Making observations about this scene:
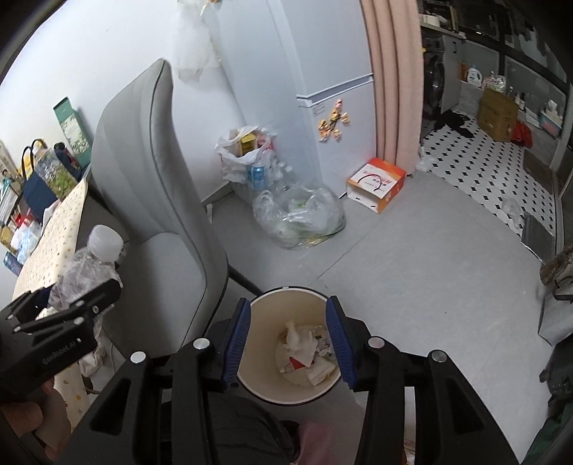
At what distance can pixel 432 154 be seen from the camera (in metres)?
1.171

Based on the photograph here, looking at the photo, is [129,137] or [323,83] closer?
[129,137]

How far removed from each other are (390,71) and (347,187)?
0.645m

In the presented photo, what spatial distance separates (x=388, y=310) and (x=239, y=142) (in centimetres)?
101.3

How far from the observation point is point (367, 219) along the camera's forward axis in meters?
1.006

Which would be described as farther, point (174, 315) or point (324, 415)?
point (324, 415)

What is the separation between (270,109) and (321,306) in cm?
82.7

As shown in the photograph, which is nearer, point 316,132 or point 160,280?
point 160,280

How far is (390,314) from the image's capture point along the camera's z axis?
740 mm

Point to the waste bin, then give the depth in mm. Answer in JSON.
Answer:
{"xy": [258, 379], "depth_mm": 424}

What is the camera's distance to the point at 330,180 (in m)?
0.965

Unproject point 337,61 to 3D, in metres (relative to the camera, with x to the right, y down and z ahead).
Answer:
(0.192, -0.688, 0.591)

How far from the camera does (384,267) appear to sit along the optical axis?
85.1 cm

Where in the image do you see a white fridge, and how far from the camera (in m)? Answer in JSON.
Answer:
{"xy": [322, 72], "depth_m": 0.592}

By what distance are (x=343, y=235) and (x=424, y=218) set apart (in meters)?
0.432

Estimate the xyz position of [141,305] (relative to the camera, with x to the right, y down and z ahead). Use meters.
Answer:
(-0.393, 0.164, 0.490)

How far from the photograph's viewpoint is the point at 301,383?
53.2 cm

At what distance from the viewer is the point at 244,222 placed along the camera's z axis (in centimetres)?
117.9

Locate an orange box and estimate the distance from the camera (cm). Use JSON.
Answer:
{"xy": [376, 186], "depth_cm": 97.2}

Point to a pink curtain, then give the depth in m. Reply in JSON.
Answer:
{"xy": [390, 79], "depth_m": 0.680}

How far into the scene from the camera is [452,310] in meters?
0.664

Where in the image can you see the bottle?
(90, 265)
